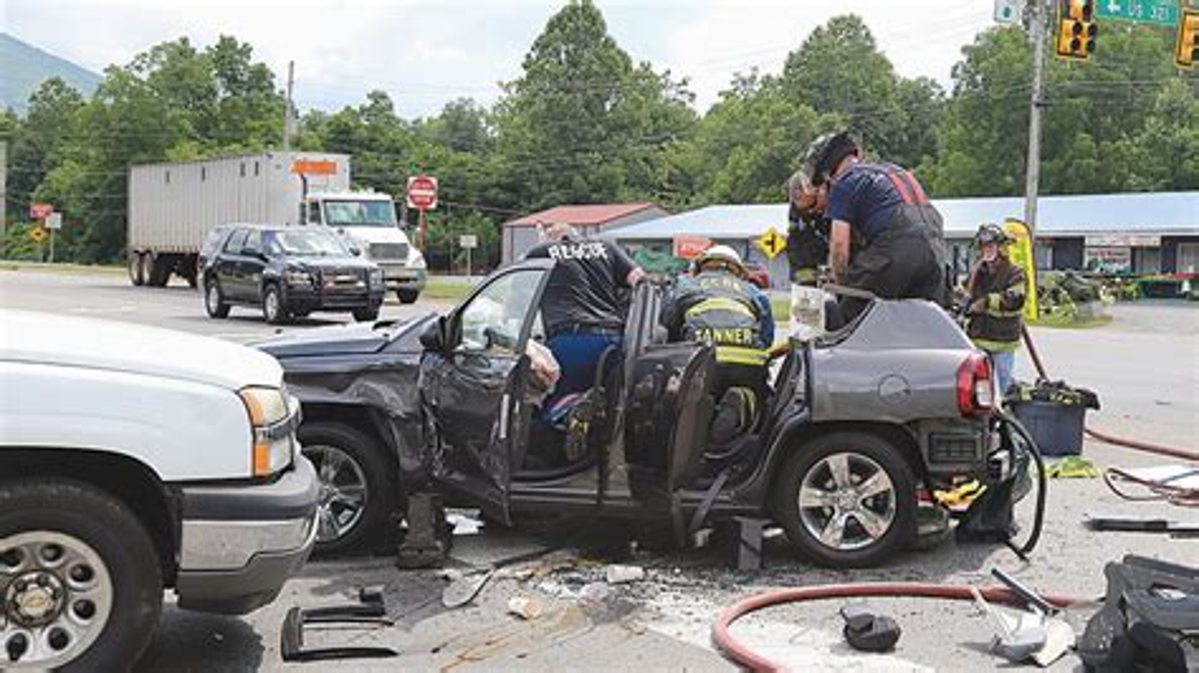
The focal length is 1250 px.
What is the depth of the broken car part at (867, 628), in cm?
483.2
